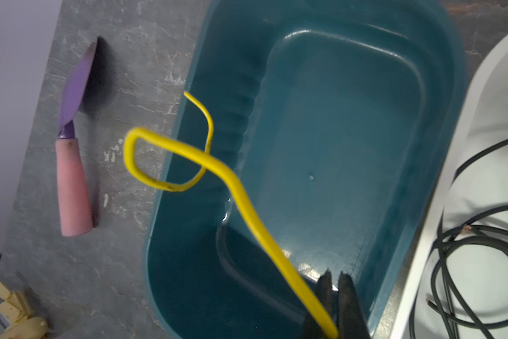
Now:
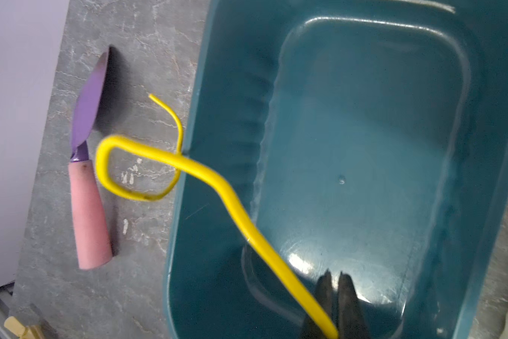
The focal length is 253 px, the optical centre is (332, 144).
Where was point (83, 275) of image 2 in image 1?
[65, 245]
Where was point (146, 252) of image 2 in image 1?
[123, 223]
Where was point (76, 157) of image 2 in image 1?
[62, 135]
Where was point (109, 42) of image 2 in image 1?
[98, 33]
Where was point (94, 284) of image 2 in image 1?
[75, 253]
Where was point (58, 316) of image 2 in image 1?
[42, 282]
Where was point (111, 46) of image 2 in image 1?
[99, 37]
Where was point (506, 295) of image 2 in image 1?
hidden
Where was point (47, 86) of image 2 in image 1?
[40, 71]
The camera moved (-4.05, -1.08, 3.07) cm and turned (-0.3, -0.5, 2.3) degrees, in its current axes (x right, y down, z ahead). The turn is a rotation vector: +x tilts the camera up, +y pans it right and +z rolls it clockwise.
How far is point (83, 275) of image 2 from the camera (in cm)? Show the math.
In image 1: (65, 245)
Lens distortion: small, but non-square pixels can throw off triangulation
Depth by eye: about 28.9 cm
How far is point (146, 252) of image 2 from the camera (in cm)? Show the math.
In image 1: (123, 223)
Lens distortion: small, but non-square pixels can throw off triangulation
Depth by eye: about 25.6 cm
